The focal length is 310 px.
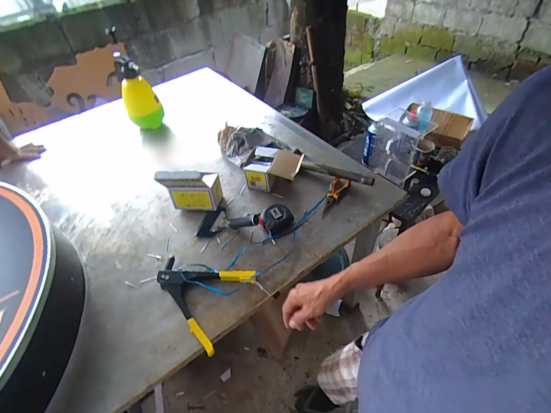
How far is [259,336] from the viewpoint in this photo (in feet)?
4.560

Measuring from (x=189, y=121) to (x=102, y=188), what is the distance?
0.505 m

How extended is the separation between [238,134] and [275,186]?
0.717 feet

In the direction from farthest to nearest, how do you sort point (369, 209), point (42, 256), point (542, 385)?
point (369, 209)
point (42, 256)
point (542, 385)

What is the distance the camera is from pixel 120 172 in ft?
4.430

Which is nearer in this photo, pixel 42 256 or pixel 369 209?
pixel 42 256

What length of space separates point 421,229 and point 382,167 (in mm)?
769

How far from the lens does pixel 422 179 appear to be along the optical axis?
1.141m

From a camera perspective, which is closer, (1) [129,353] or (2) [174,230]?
(1) [129,353]

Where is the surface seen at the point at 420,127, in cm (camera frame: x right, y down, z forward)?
(57.1, -31.3, 121.6)

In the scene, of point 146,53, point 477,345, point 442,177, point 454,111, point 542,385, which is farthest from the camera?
point 146,53

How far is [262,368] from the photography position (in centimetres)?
131.1

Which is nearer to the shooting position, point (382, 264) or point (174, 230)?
point (382, 264)

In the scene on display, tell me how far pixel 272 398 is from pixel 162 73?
6.671 ft

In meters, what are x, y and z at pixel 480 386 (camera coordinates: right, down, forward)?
(0.148, 0.130, 0.222)

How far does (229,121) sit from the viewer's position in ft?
4.281

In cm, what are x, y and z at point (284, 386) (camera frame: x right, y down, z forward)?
(3.9, 73.4, 125.1)

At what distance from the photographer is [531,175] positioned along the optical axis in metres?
0.217

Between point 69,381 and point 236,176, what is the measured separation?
26.51 inches

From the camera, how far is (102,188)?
1.384 meters

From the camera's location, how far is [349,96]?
263.8 centimetres

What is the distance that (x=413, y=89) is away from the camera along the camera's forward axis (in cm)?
147.4

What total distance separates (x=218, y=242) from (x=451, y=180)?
1.989 ft
